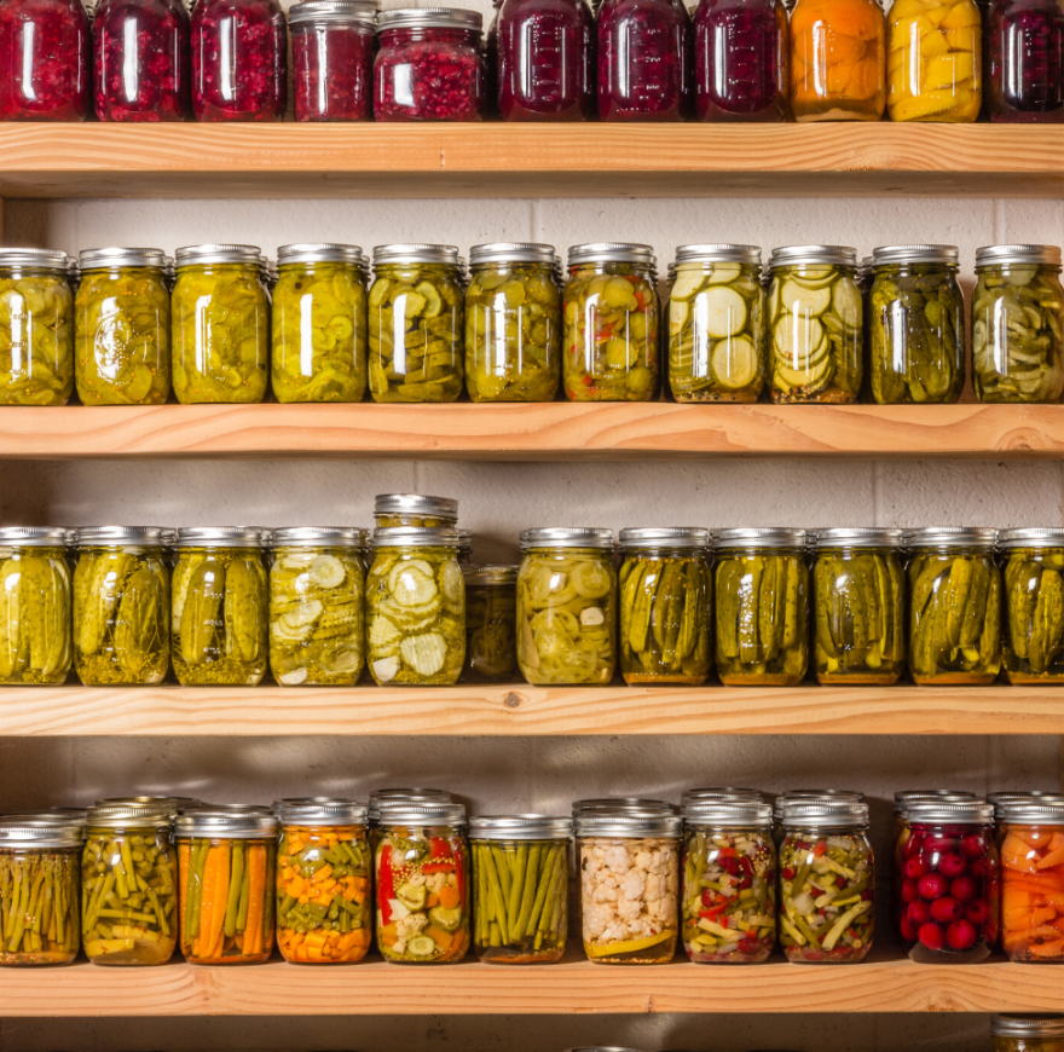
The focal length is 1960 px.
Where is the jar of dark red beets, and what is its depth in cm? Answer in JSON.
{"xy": [428, 65], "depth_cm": 160.0}
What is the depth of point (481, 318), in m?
1.581
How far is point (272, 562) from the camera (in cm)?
160.4
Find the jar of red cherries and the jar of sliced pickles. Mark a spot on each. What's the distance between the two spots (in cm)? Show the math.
Jar of red cherries: at (949, 882), depth ≈ 156.7 cm
Jar of sliced pickles: at (219, 607), depth ≈ 157.0 cm
Difference in the image plane ≈ 62.4 cm
Depth difference = 157.0 − 156.7 = 0.3 cm
Distance = √(difference in the image plane² + depth difference²) = √(62.4² + 0.3²) = 62.4 cm
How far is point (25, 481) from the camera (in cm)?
177.1
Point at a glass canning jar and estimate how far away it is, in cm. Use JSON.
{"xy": [567, 606], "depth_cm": 157.0}
